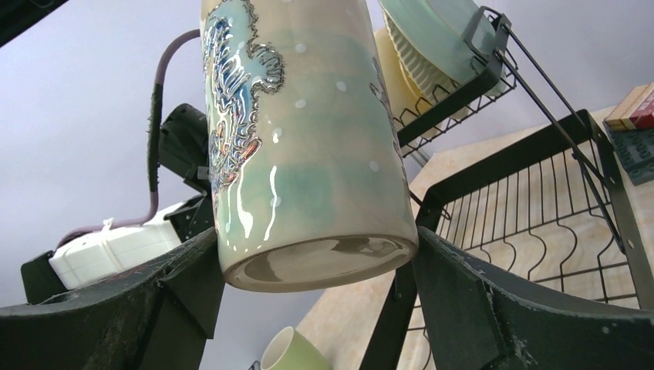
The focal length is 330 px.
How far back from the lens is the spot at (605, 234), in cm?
37.4 cm or so.
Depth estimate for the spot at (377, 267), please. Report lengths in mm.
Roughly 134 mm.
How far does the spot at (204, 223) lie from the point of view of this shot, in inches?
14.5 in or so.
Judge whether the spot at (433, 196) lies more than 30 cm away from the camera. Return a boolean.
true
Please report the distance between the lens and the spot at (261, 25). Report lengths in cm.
Around 12.2 cm.
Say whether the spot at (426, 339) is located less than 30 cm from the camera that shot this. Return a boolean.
false
